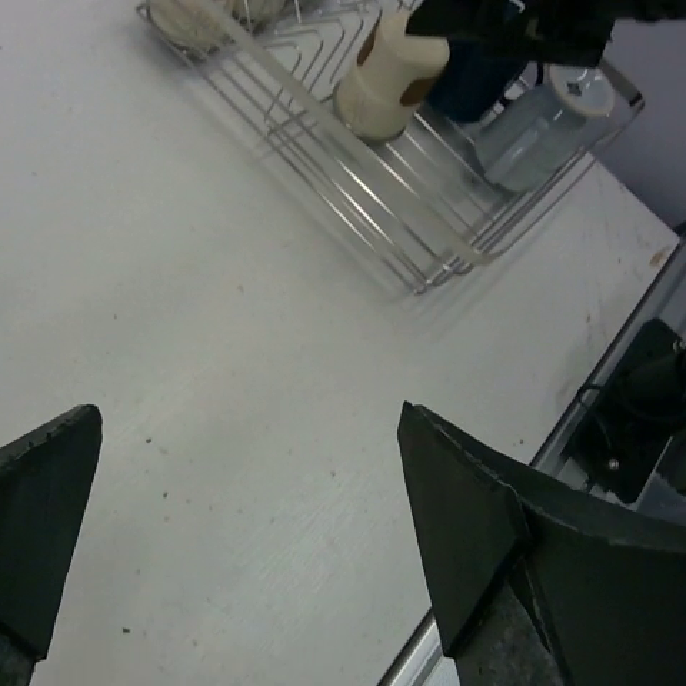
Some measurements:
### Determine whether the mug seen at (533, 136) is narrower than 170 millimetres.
yes

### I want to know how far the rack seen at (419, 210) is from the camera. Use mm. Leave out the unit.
405

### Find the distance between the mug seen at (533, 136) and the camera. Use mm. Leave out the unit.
498

